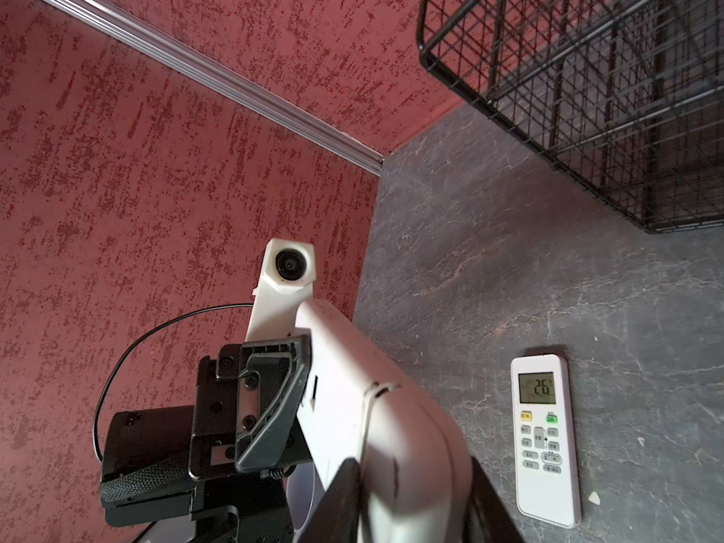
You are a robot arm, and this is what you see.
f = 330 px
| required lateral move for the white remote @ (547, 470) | right |
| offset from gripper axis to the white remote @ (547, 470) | right 12.6 cm, then down 17.6 cm |
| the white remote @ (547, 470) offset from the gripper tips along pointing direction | 12.8 cm |
